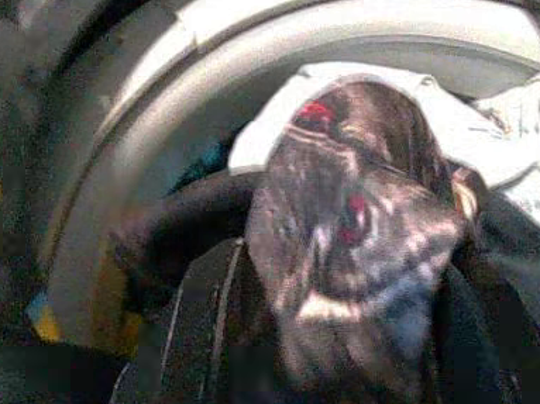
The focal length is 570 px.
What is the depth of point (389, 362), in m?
0.09
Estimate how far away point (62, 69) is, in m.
0.31
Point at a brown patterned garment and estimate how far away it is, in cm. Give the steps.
Location: (356, 227)
Edges: (258, 272), (435, 288)
Size in pixels = sqrt((435 - 258)**2 + (288 - 272)**2) = 178 px
Real size ~ 3.0 cm
Depth = focal length * real size / size in pixels = 570 * 3.0 / 178 = 9.6 cm
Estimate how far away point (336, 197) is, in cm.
9.7
